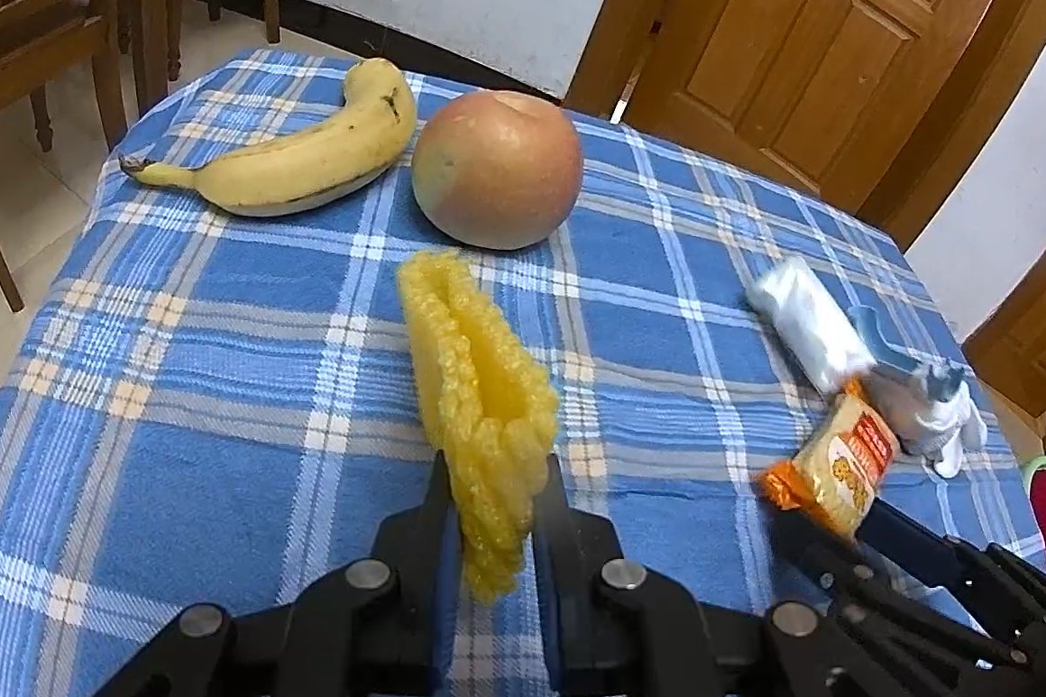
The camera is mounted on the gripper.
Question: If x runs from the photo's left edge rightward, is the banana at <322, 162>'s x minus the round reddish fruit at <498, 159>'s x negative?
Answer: Yes.

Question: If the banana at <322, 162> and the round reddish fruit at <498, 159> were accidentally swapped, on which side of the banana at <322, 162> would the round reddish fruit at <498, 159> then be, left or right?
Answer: Left.

